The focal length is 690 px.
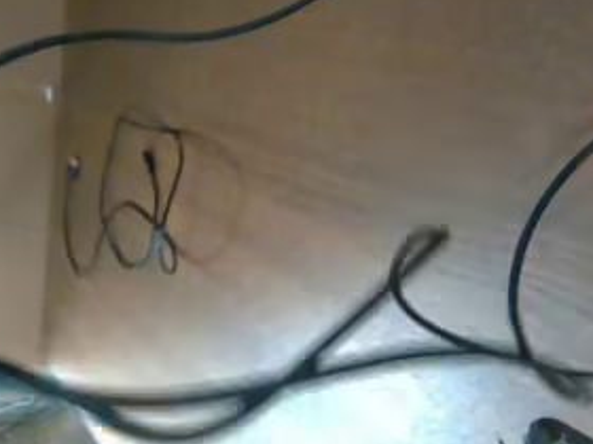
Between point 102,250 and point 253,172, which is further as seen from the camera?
point 102,250

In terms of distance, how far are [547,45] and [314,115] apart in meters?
0.17

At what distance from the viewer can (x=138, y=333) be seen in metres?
0.69

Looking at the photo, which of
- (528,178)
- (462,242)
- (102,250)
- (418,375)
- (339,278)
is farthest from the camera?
(102,250)

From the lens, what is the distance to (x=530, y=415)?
0.34 metres

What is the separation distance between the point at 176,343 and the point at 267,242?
17.9 centimetres

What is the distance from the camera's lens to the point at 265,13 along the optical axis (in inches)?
19.56

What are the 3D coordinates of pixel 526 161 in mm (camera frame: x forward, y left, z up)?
(331, -106, 29)

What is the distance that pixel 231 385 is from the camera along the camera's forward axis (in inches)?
21.61

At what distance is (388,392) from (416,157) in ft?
0.45

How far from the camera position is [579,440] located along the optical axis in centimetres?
8.7

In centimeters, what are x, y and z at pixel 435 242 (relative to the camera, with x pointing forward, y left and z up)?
(37.8, -7.3, -1.0)

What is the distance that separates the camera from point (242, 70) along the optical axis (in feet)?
1.71

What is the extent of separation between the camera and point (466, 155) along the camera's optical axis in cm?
35.9

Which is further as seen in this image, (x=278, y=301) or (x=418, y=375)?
(x=278, y=301)

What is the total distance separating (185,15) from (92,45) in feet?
0.76

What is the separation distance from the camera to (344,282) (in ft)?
1.44

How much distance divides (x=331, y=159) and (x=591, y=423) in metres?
0.21

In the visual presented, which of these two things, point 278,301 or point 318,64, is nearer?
point 318,64

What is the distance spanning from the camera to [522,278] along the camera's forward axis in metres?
0.34

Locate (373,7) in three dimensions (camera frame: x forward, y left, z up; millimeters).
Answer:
(408, -45, 127)

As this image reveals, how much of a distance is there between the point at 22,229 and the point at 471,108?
2.338 feet

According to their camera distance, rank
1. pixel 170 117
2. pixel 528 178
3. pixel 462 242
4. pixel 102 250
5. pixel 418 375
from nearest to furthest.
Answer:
pixel 528 178, pixel 462 242, pixel 418 375, pixel 170 117, pixel 102 250
